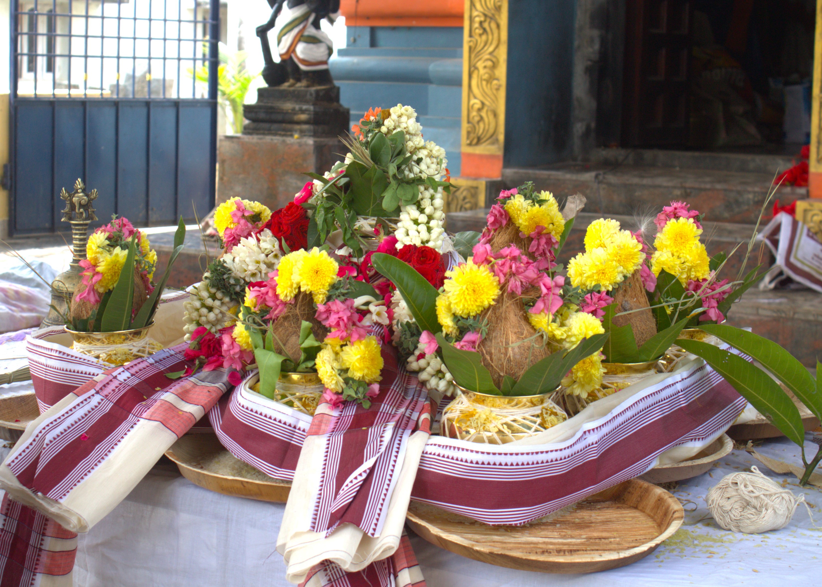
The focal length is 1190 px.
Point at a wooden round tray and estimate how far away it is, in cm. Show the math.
Location: (565, 533)
Edges: (418, 533), (681, 521)
Size in pixels = sqrt((681 - 418)^2 + (533 - 521)^2) = 263 px
Physical size: about 28.3 cm
Distance from the camera = focal length * physical size / size in pixels = 1190 * 28.3 / 263 = 128.0 cm
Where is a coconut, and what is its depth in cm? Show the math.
Location: (508, 339)
Edges: (508, 292), (514, 380)
Size in pixels = sqrt((514 - 508)^2 + (380 - 292)^2) = 88 px
Physical size: about 9.6 cm
Distance from the camera = focal length * physical size / size in pixels = 1190 * 9.6 / 88 = 129.8 cm
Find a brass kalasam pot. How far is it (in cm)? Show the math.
Location: (499, 416)
Edges: (443, 419), (565, 413)
Size in pixels = sqrt((565 - 443)^2 + (419 - 413)^2) = 122 px
Physical size: about 13.3 cm
Distance from the camera = focal length * physical size / size in pixels = 1190 * 13.3 / 122 = 129.7 cm
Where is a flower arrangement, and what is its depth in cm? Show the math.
Location: (382, 185)
Edges: (311, 246), (435, 144)
Size in pixels = sqrt((435 - 311)^2 + (246 - 144)^2) = 161 px
Physical size: about 21.0 cm
Distance from the camera = focal length * physical size / size in pixels = 1190 * 21.0 / 161 = 155.2 cm
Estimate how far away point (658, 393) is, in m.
1.39
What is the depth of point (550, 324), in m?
1.30
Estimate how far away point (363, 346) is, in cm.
132.8
